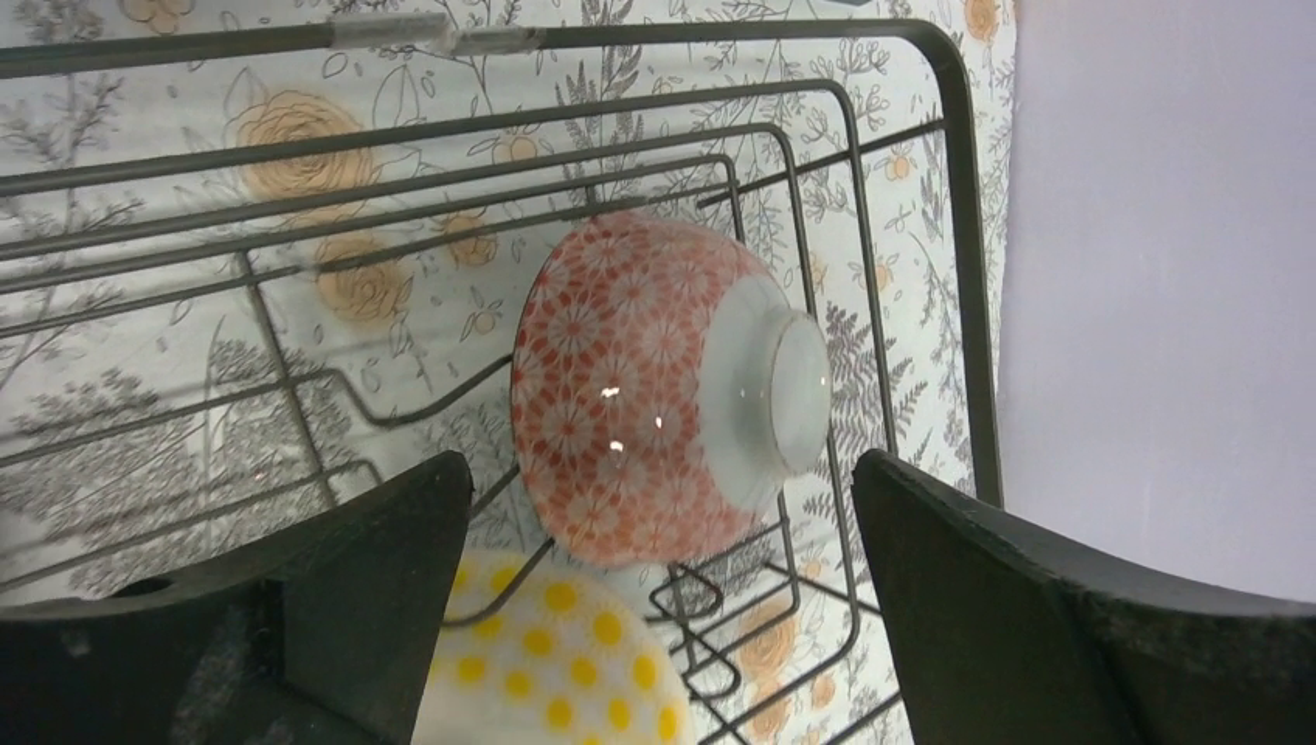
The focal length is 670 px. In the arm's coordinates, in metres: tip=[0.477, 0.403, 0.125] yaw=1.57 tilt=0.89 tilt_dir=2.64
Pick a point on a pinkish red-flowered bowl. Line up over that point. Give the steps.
Pinkish red-flowered bowl: pixel (652, 412)
Where the gripper would land: (614, 443)
Error right in the picture ≈ 0.008 m
Error up in the picture ≈ 0.008 m
Picture right, in the arm's axes = (cos(yaw), sin(yaw)) = (cos(1.57), sin(1.57)) = (0.001, 1.000)
Picture up, in the arm's axes = (-sin(yaw), cos(yaw)) = (-1.000, 0.001)
Move = error right × picture right + error up × picture up = 0.008 × (0.001, 1.000) + 0.008 × (-1.000, 0.001) = (-0.008, 0.008) m
New position = tip + move = (0.477, 0.403) + (-0.008, 0.008) = (0.469, 0.411) m
Distance to move = √((-0.008)² + 0.008²) = 0.011 m
Lined up before the move (within 0.02 m)? 0.011 < 0.02, so yes
